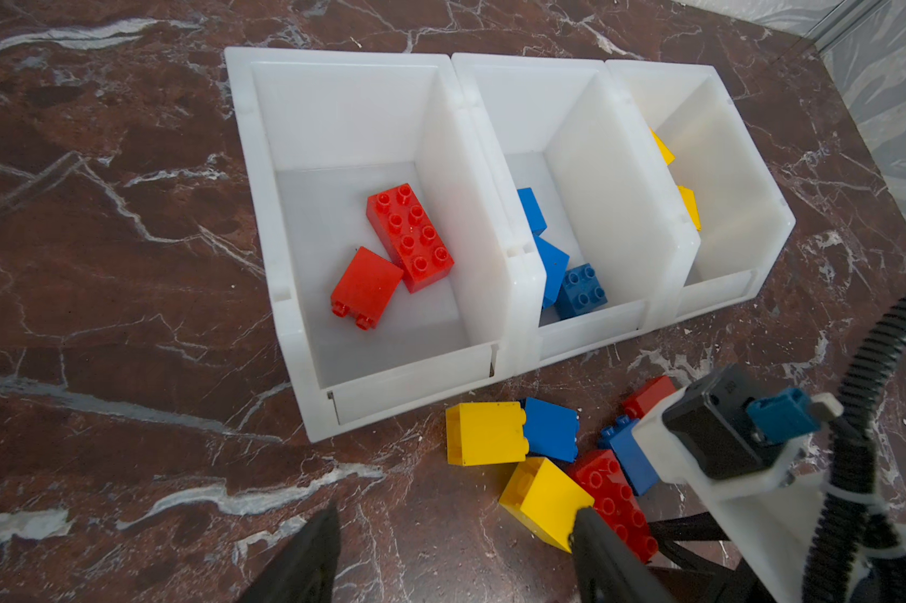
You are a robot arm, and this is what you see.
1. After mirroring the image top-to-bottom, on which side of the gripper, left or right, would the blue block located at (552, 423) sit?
right
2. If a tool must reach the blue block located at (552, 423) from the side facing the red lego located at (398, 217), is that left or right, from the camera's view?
left
